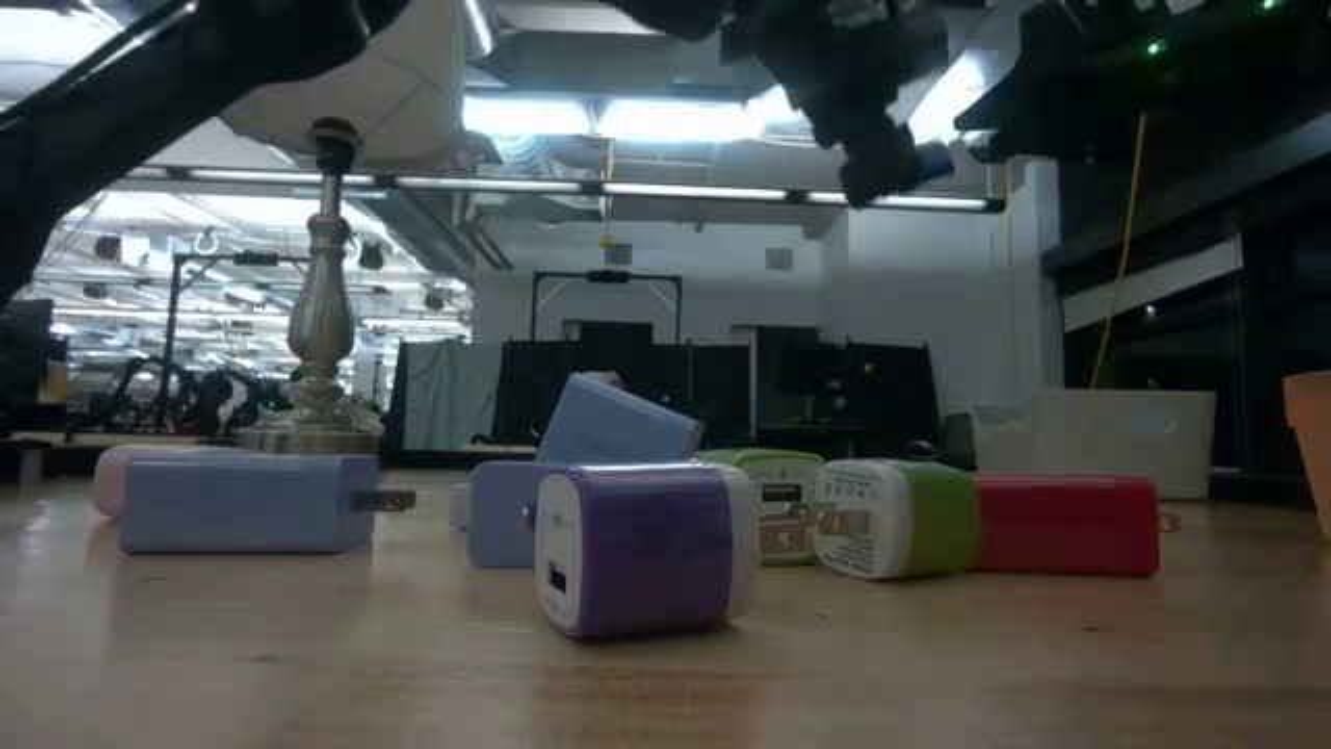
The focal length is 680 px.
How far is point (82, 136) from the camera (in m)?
0.380
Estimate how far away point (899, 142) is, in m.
0.471
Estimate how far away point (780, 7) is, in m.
0.445
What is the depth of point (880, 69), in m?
0.485
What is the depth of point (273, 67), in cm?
42.9
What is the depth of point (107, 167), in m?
0.405
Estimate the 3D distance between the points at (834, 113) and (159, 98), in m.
0.436
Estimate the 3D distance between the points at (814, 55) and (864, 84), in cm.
5.1
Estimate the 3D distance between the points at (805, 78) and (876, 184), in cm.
9.1
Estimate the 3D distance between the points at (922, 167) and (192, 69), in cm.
46.1
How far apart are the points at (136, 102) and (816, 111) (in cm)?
43.5
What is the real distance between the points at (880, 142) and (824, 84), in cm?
5.9
